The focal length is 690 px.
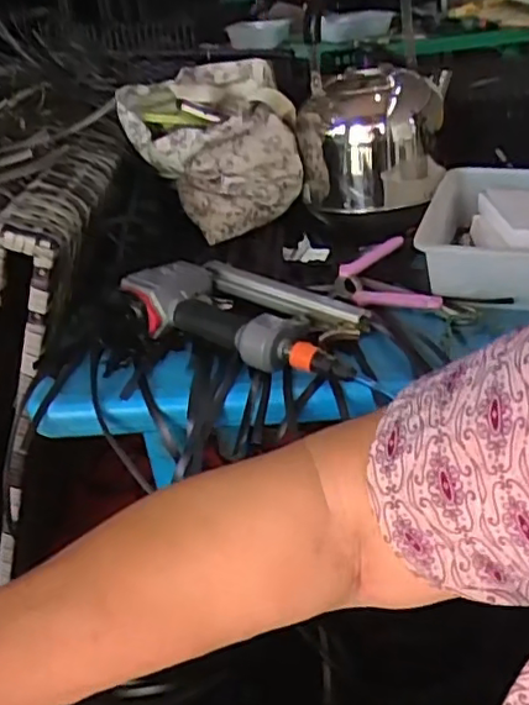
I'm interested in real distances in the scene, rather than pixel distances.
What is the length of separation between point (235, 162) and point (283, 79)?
488 millimetres

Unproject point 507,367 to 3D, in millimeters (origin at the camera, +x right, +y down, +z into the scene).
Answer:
(91, 6, 258)

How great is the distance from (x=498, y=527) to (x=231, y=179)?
730mm

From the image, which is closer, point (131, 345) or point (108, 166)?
point (131, 345)

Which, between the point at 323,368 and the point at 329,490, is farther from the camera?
the point at 323,368

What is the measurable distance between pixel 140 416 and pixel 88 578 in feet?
1.328

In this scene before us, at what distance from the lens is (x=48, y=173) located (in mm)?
754

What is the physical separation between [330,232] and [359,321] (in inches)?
9.02

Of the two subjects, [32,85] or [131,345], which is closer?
[131,345]

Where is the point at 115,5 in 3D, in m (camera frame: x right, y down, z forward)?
(-0.533, -1.241, 2.518)

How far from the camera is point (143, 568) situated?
277 mm

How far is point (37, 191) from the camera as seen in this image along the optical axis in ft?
2.347

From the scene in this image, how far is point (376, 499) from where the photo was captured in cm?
29.3

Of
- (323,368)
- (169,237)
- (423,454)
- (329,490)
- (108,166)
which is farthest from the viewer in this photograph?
(169,237)

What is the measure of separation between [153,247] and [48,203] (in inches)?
10.71

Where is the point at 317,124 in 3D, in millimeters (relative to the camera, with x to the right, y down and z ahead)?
(70, -306, 938)

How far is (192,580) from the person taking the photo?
286mm

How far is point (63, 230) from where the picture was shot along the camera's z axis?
67.8cm

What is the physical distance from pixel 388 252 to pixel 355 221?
0.094 m

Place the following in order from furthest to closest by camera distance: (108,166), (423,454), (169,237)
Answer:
(169,237), (108,166), (423,454)

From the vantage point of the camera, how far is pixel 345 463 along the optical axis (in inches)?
12.63

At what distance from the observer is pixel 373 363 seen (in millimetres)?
694

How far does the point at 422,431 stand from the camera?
27.9cm
